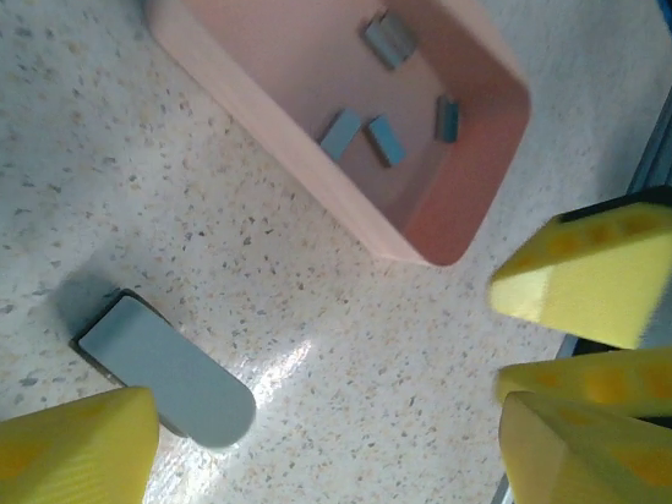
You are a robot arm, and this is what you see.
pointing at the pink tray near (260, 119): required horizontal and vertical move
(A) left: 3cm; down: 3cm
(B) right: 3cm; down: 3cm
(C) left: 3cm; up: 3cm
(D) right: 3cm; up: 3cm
C
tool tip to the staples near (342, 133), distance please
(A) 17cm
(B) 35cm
A
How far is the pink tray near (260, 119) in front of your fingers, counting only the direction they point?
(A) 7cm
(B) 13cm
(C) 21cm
B
